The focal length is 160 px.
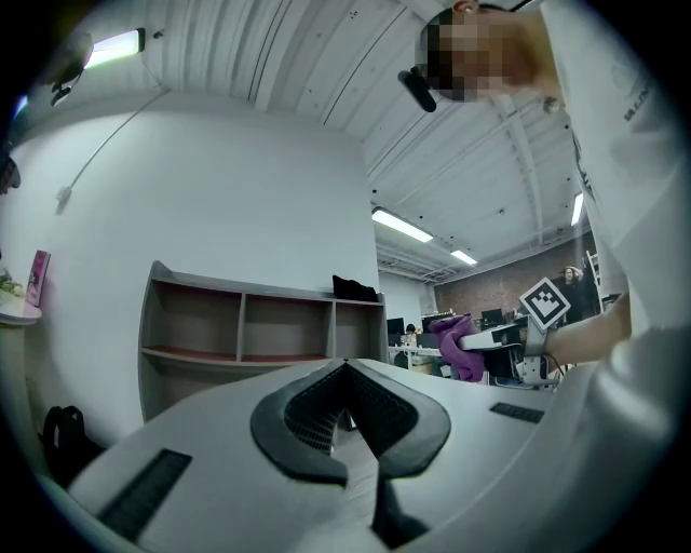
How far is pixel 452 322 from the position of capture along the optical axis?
0.890 feet

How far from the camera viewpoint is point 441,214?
2.31 meters

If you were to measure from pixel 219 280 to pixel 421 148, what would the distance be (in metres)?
2.03

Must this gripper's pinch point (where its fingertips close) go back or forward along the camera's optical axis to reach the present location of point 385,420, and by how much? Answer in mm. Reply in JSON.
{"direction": "back", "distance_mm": 47}

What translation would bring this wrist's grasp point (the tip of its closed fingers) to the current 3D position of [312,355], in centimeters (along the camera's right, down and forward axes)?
(-13.9, 26.9, 49.3)

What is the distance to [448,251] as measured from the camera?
326.4cm

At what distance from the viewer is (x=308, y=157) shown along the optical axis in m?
0.96

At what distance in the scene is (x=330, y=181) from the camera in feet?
3.25

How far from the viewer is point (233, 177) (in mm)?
662

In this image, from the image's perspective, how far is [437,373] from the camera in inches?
94.28

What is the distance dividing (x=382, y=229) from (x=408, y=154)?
1368mm

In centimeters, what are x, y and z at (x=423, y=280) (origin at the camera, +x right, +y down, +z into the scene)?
(232.0, 15.4, 455.5)

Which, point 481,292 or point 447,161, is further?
point 481,292

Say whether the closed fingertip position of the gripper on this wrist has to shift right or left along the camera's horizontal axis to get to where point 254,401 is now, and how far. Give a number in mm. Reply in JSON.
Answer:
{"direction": "left", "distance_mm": 45}

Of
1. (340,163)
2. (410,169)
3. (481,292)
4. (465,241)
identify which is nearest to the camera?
(340,163)

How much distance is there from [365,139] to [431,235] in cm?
171.5

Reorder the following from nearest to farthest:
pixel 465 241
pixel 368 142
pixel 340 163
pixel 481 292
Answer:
pixel 340 163 < pixel 368 142 < pixel 465 241 < pixel 481 292

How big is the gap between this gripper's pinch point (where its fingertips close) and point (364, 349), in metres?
0.71

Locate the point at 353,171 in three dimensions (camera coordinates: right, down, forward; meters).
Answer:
(0.063, -0.821, 1.156)

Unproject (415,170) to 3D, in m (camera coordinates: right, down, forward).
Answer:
(0.815, -1.232, 1.631)

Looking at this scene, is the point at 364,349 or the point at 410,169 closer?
the point at 364,349

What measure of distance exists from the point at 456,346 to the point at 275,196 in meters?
0.93

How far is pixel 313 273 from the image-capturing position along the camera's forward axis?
2.442 ft

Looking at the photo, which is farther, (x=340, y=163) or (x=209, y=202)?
(x=340, y=163)

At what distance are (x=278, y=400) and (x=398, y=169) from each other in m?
2.13

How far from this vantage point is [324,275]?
76.9cm

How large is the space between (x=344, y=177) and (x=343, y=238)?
53.3 centimetres
